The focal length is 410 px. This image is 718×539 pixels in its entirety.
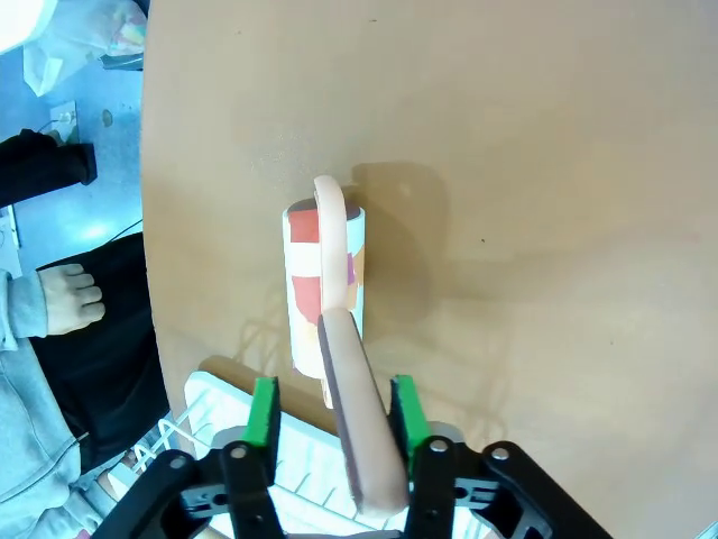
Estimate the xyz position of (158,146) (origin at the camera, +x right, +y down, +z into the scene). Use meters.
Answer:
(-0.165, -0.108, 0.294)

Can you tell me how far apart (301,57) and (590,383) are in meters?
0.271

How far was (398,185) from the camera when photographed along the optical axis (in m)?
0.228

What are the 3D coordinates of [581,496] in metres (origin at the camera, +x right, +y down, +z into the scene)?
(0.189, 0.185, 0.275)

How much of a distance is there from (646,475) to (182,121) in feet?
1.494

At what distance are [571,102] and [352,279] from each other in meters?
0.139

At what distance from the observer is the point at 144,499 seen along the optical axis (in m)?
0.081

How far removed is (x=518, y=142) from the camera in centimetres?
18.8

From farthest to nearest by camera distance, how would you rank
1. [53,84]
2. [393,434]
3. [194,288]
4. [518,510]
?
[53,84] > [194,288] > [393,434] > [518,510]

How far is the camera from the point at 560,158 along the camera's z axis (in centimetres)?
18.2

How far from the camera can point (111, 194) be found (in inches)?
43.44

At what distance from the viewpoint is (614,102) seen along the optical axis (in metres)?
0.157

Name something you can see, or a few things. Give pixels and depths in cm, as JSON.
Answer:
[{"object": "pink handle", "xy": [361, 426], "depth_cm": 11.7}, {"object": "roll", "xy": [319, 281], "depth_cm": 19.2}]

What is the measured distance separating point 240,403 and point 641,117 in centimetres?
36.0

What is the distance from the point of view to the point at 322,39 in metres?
0.204

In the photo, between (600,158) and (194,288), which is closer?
(600,158)

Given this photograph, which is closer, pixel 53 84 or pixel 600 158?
pixel 600 158

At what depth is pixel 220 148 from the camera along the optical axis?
0.270 m
